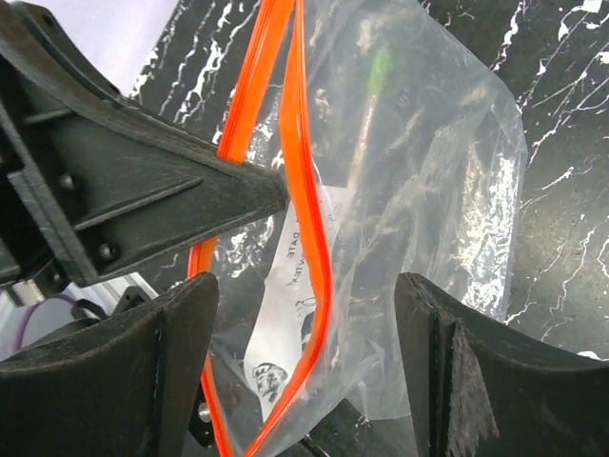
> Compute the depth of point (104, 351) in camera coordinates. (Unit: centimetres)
Roughly 7.7 cm from the viewpoint.
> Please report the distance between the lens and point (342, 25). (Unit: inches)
The camera is 16.1 in from point (342, 25).
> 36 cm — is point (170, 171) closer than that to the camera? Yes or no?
Yes
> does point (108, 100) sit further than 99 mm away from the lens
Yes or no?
Yes
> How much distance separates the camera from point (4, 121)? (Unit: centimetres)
13.6 cm or so.
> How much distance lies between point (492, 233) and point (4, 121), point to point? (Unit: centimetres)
Best guess: 32.0 cm.
